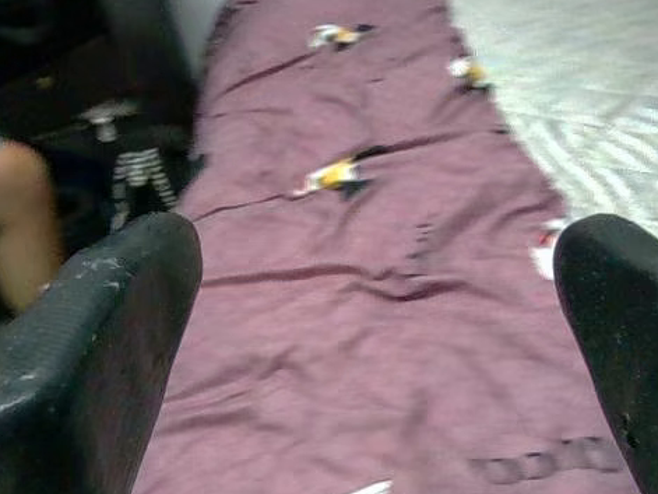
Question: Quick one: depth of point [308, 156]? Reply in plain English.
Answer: It's roughly 76.1 cm from the lens.

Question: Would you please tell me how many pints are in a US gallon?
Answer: There are 8 US pints in a US gallon.

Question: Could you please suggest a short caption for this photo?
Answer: Gripper above wrinkled printed fabric

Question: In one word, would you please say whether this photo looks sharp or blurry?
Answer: Blurry

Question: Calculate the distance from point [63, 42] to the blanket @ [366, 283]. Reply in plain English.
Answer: About 74.1 cm.

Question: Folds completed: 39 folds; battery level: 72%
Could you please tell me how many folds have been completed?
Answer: 39 folds have been completed.

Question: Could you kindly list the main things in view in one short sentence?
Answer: There are two dark gripper fingers, a wrinkled mauve cloth with small printed figures, a pale patterned surface, and a dark area with striped material.

